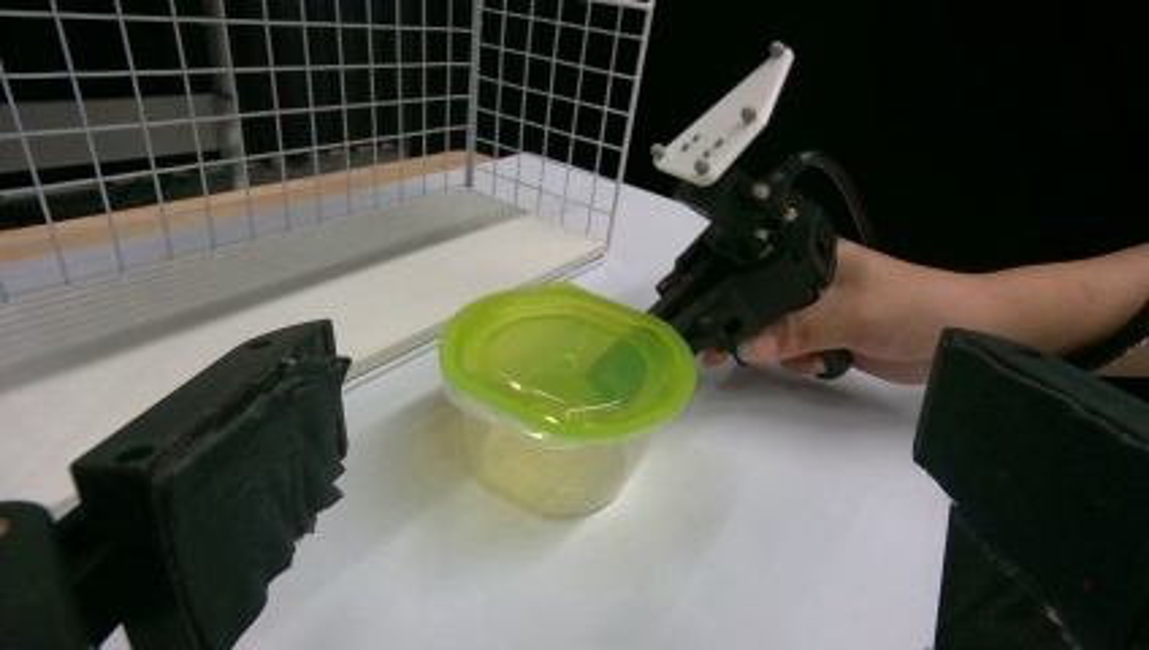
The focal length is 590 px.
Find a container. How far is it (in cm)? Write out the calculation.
Pixel: (567, 369)
Edges: (459, 314), (641, 455)
Size in pixels = √((641 − 459)² + (455 − 314)²) = 230 px
True size ≈ 9.5 cm
Depth = focal length × true size ÷ size in pixels = 590 × 9.5 ÷ 230 = 24.4 cm
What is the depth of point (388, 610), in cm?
20.1
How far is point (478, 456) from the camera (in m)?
0.247
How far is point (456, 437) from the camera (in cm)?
28.0
